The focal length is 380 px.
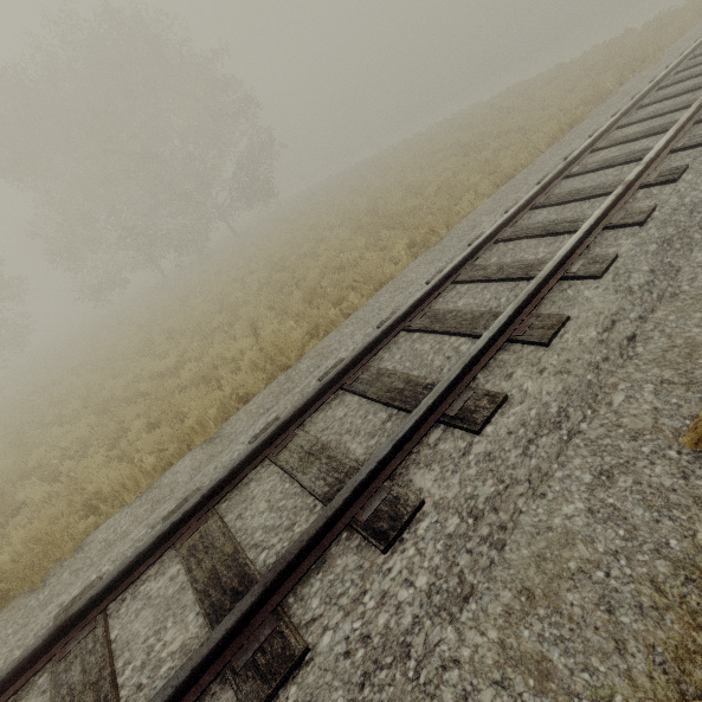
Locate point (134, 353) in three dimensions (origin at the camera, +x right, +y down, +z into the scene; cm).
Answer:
(-803, 11, 1379)

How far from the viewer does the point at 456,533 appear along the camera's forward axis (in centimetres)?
263

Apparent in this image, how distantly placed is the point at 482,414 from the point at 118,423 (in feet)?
27.5

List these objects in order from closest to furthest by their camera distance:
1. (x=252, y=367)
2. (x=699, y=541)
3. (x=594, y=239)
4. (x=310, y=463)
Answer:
(x=699, y=541) < (x=310, y=463) < (x=594, y=239) < (x=252, y=367)

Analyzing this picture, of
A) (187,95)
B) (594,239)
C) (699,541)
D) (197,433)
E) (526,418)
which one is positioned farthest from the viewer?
(187,95)

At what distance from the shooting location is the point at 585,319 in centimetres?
381

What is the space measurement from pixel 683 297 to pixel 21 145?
32634mm

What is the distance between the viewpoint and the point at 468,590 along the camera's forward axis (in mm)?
2387

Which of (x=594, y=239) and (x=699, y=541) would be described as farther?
(x=594, y=239)

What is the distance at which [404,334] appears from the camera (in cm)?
519

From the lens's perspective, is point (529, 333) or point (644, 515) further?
point (529, 333)

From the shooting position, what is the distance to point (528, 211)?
6834 mm

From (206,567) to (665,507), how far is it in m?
3.42

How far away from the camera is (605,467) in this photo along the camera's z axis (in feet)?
8.76

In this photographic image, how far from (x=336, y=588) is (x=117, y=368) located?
1292 centimetres

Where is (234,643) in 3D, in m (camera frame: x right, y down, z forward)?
(-0.80, 2.00, 2.52)

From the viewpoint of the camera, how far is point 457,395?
3.60 metres

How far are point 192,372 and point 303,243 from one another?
8895 mm

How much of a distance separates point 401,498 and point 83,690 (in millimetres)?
2817

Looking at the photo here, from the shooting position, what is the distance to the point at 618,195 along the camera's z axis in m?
5.24

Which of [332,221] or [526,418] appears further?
[332,221]

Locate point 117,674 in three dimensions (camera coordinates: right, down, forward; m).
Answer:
(-1.80, 2.49, 2.81)

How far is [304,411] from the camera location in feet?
14.7
